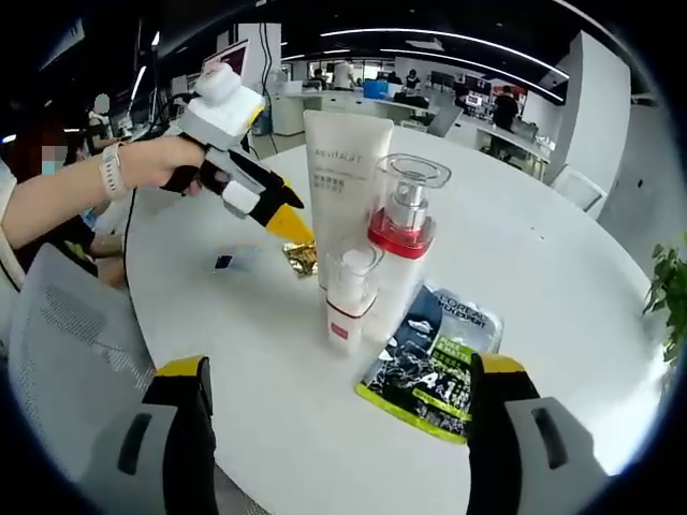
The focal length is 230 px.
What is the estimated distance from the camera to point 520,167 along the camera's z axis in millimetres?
2263

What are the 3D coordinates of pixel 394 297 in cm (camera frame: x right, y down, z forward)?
(3.7, 2.8, 15.3)

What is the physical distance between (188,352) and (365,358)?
7.33 inches

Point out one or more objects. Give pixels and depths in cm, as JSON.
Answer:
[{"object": "pump bottle", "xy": [400, 252], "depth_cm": 12.7}, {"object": "small bottle", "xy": [345, 304], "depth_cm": 13.8}, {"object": "green-edged sachet", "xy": [435, 362], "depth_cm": 18.8}, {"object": "tall tube", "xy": [346, 188], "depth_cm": 13.8}]

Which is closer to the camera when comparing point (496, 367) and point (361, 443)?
point (496, 367)

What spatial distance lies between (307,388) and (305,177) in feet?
1.38

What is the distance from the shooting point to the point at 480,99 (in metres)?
2.93

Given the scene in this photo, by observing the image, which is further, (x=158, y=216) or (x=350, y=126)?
(x=158, y=216)

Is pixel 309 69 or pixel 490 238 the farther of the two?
pixel 309 69

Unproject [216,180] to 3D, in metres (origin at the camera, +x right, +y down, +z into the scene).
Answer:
(-0.110, -0.068, 0.170)

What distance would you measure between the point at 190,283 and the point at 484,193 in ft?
2.06

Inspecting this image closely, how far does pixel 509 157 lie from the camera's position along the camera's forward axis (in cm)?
229.2

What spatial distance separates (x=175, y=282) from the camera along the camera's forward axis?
0.830 feet

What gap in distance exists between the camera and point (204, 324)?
0.21 m

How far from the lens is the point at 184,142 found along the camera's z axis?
154 mm

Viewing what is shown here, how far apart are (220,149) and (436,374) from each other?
289 mm

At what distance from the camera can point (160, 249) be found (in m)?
0.30

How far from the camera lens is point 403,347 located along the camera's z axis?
0.20m
